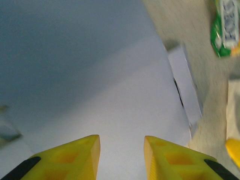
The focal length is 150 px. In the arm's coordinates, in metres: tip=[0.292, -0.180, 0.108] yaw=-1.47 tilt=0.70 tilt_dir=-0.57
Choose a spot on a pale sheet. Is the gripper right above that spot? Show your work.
Pale sheet: pixel (113, 94)
Where the gripper would land: (85, 121)
Offset right in the picture ≈ 0.037 m
Offset up in the picture ≈ 0.034 m
Picture right, in the arm's axes = (cos(yaw), sin(yaw)) = (cos(-1.47), sin(-1.47)) = (0.101, -0.995)
Picture up, in the arm's axes = (-sin(yaw), cos(yaw)) = (0.995, 0.101)
Move = offset right · picture right + offset up · picture up = 0.037 · (0.101, -0.995) + 0.034 · (0.995, 0.101) = (0.038, -0.033) m
New position = tip + move = (0.292, -0.180) + (0.038, -0.033) = (0.330, -0.213) m
Distance to move = √(0.038² + (-0.033)²) = 0.050 m
Lined up (within 0.02 m)? 0.050 ≥ 0.02, so no
